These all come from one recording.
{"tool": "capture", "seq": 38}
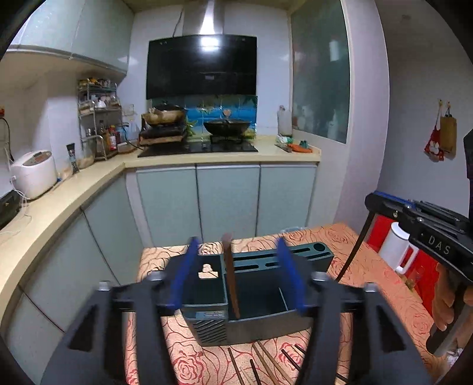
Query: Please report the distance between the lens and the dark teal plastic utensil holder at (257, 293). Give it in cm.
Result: 22.9 cm or so.
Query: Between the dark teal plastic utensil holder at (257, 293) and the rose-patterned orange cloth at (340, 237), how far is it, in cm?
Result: They're about 40.7 cm apart.
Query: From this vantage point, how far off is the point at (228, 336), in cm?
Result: Somewhere near 21.3 cm.
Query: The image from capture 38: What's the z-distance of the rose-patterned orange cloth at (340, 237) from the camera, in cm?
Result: Maybe 50.2 cm.
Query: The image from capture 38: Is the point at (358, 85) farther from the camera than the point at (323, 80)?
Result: no
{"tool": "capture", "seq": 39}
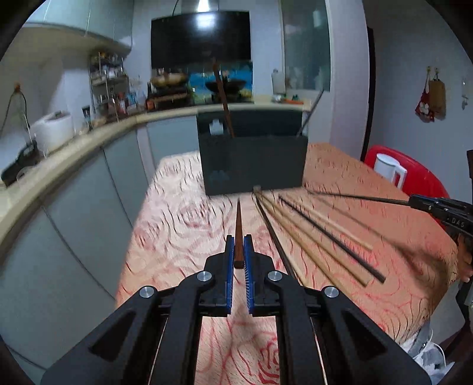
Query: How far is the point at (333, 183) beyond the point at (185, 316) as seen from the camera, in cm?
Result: Around 34.9 cm deeper.
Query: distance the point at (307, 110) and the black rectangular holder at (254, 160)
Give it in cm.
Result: It comes to 106.1 cm.
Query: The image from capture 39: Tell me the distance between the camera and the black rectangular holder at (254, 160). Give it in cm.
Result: 33.2 cm.
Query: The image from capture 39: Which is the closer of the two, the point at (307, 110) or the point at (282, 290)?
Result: Closer: the point at (282, 290)
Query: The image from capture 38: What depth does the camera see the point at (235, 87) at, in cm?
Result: Estimated at 120.3 cm.
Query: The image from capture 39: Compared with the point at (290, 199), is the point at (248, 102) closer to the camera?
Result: no
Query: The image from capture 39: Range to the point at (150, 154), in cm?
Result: The camera is 114.3 cm from the point at (150, 154).
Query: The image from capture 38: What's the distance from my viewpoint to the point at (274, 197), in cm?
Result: It's 113.5 cm away.
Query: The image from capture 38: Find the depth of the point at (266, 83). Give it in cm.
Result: It's about 130.0 cm away.
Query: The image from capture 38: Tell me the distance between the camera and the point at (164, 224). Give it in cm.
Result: About 111.9 cm.
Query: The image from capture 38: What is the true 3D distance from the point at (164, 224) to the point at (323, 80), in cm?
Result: About 137.9 cm.
